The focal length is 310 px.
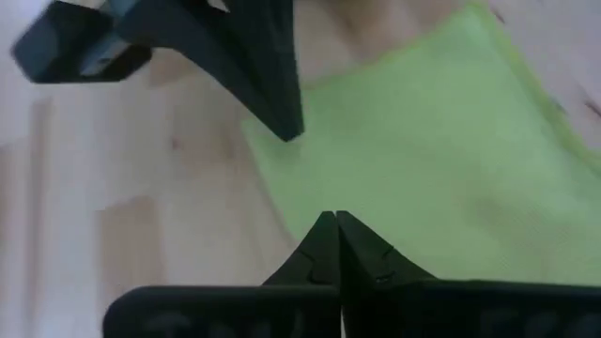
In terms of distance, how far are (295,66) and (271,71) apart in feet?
0.049

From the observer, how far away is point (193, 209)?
0.172m

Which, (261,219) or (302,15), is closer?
(261,219)

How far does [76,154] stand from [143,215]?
0.232ft

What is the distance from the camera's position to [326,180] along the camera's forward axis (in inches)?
6.55

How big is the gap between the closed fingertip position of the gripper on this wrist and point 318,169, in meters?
0.063

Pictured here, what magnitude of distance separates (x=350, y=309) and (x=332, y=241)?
0.71 inches

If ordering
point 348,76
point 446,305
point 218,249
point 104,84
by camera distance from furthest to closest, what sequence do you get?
1. point 104,84
2. point 348,76
3. point 218,249
4. point 446,305

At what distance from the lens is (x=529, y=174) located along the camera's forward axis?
0.152 metres

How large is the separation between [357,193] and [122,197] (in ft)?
0.455

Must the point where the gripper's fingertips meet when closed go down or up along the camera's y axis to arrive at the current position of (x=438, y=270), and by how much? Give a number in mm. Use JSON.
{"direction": "down", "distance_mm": 29}

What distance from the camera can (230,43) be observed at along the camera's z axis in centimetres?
12.3

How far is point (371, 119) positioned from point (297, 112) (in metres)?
0.062

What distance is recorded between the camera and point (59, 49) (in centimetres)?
12.7

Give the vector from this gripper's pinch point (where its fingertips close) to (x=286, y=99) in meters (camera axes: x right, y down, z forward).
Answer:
(-0.017, -0.048, 0.017)

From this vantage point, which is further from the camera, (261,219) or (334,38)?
(334,38)

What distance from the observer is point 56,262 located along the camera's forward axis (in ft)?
0.571

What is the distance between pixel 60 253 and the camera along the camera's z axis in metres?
0.176

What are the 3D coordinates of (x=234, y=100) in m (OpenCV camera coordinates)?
(-0.043, -0.044, 0.195)

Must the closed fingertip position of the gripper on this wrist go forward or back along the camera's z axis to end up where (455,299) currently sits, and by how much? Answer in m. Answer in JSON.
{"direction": "back", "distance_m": 0.074}

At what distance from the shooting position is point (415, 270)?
0.065m

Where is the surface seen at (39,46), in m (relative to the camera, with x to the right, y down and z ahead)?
(-0.111, -0.052, 0.128)

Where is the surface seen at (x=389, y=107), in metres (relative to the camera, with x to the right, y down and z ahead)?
(0.051, -0.036, 0.176)

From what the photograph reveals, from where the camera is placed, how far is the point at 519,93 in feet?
0.550

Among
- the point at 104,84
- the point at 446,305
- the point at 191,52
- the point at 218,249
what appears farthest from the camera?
the point at 104,84

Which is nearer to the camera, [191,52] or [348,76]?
[191,52]
